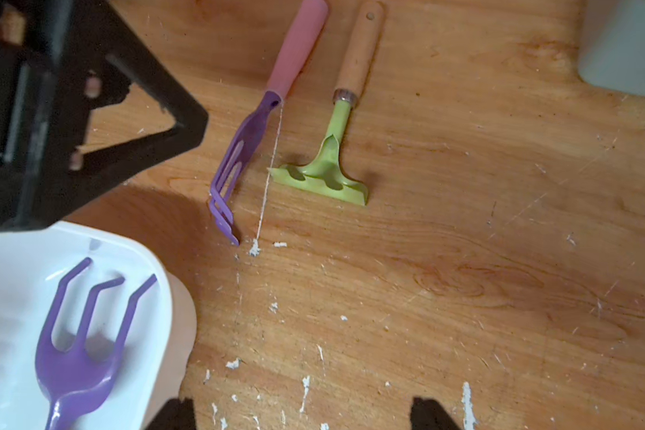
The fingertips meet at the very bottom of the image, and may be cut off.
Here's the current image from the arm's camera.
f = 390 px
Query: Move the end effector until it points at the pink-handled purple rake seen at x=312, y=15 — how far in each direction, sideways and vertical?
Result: Move the gripper 1 mm left and 73 mm up.
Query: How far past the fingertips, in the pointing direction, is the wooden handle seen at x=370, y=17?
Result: 298 mm ahead.
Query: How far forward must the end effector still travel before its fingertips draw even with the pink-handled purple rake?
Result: 308 mm ahead.
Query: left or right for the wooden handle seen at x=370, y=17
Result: Looks like right.
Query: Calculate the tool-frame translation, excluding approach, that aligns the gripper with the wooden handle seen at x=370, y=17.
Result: In the tool frame, pointing the fingers straight at the wooden handle seen at x=370, y=17 calls for a shift of 48 mm right and 72 mm up.
